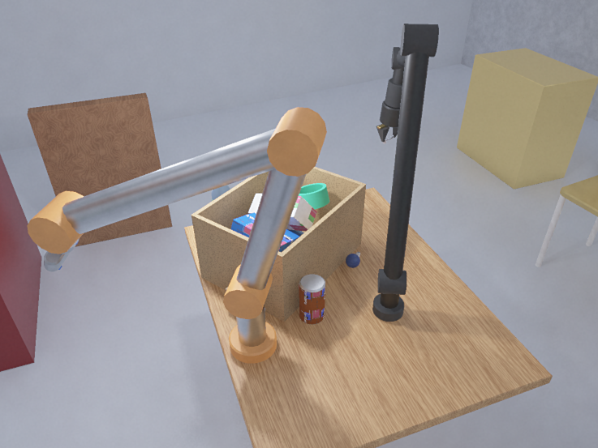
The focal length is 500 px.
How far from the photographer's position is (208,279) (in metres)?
1.418

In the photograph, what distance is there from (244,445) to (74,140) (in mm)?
1618

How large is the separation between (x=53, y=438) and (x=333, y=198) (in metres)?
1.349

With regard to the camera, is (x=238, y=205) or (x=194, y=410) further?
(x=194, y=410)

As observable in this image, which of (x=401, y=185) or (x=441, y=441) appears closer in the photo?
(x=401, y=185)

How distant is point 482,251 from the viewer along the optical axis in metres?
2.670

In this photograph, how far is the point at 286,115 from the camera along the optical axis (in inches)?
34.66

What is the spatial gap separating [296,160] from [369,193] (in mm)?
987

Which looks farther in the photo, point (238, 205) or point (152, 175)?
point (238, 205)

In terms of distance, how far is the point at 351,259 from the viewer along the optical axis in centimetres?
143.8

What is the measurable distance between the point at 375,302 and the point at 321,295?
0.161 meters

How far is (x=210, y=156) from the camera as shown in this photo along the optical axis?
0.889m

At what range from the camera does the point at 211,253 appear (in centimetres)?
133.9

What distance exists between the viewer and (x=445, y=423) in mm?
1848

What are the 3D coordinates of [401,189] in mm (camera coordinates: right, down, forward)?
(232, -79, 1127)

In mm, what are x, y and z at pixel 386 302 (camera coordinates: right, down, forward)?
(225, 202, 1273)

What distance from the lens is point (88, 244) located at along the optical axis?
2735 mm
